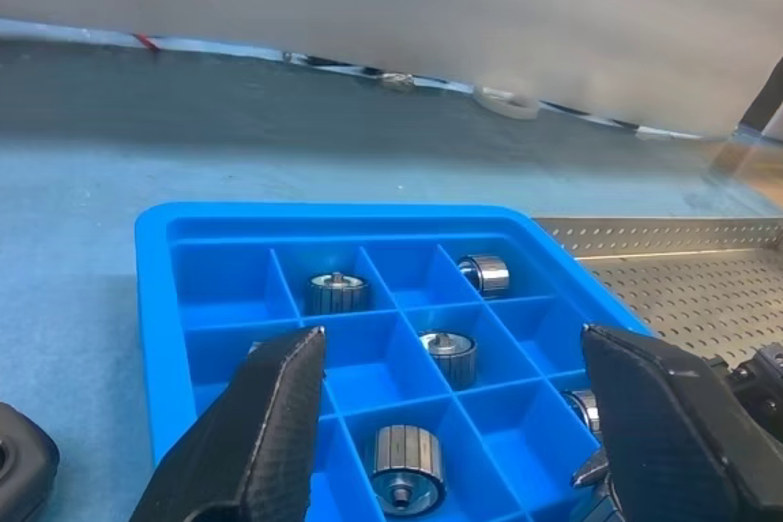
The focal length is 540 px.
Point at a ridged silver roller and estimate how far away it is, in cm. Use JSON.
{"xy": [405, 457], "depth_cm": 20.4}
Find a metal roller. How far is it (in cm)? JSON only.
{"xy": [454, 350], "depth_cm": 26.8}
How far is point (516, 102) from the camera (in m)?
0.717
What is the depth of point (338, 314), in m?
0.286
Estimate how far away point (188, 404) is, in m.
0.178
